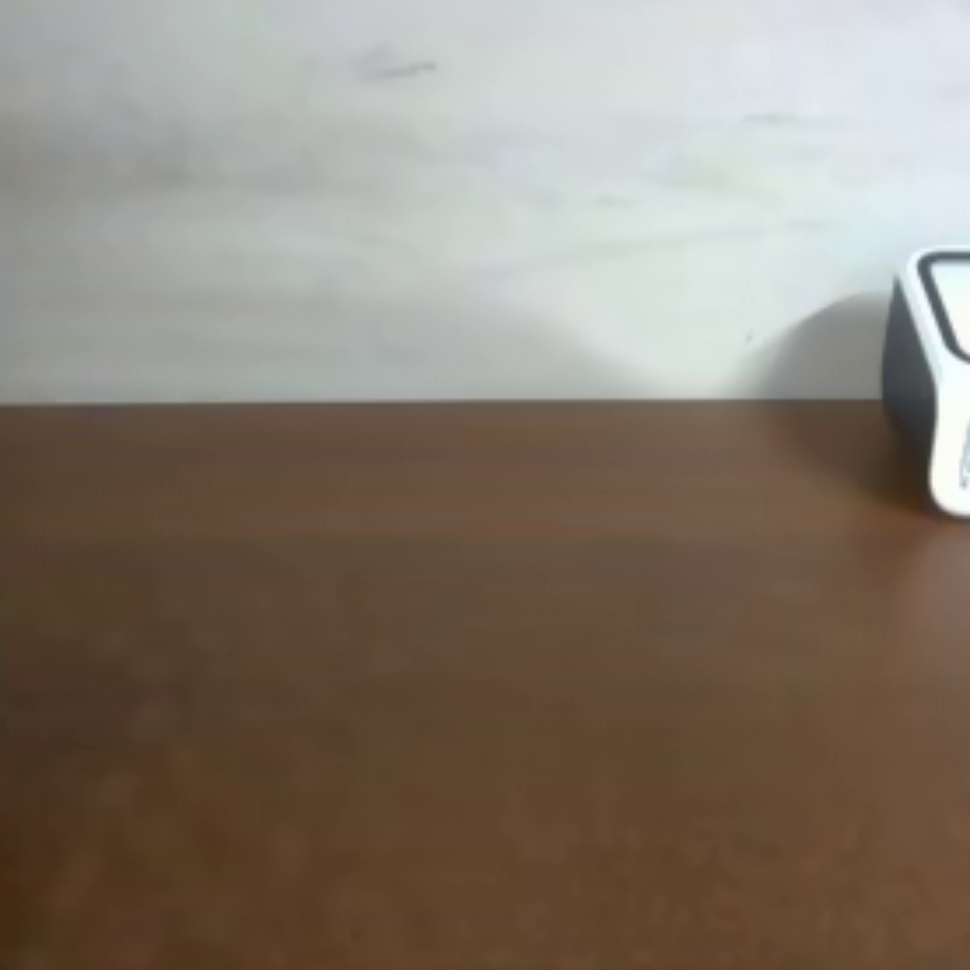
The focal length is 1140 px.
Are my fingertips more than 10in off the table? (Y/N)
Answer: N
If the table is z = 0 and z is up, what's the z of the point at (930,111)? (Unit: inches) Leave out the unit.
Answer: 5.9
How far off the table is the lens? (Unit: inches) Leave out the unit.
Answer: 9.8
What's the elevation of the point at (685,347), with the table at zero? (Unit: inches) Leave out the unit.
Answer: 1.1
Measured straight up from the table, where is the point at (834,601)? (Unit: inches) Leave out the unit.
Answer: 0.0
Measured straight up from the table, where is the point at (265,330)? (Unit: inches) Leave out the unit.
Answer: 1.5
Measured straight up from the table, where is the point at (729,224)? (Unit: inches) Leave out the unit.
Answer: 3.7
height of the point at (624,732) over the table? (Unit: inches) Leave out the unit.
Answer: 0.0
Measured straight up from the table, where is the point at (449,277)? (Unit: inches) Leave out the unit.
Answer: 2.7
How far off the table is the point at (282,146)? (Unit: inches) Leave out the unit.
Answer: 5.3
